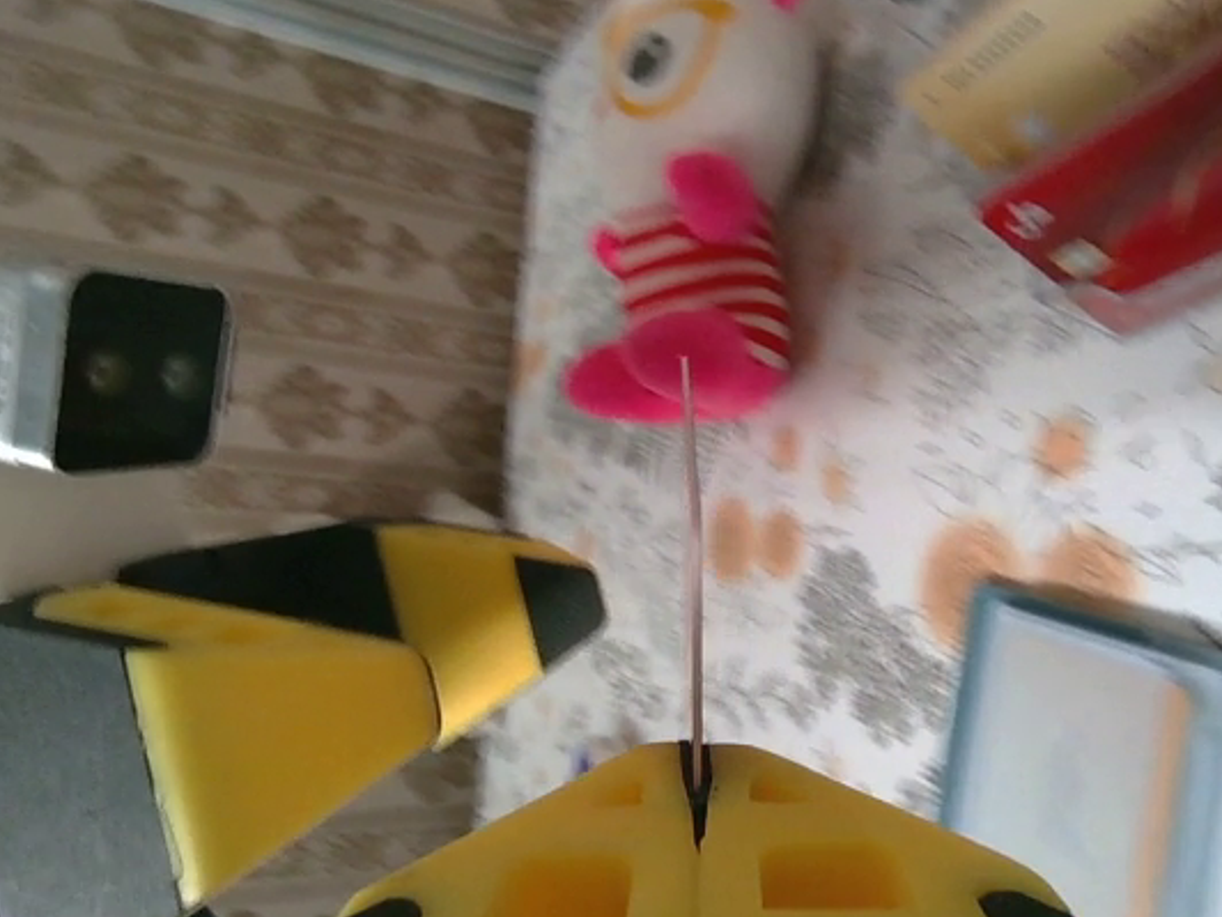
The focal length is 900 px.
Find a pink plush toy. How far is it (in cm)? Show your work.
Position in the image: (708, 106)
Opposite edges: (601, 160), (793, 179)
Apparent size = √((793 - 601)² + (179 - 160)²) = 193 px
Real size ≈ 7.8 cm
Distance from the camera = focal length × real size / apparent size = 900 × 7.8 / 193 = 36.4 cm
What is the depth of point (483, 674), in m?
0.22
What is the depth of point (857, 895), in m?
0.07
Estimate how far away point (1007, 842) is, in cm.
23.9
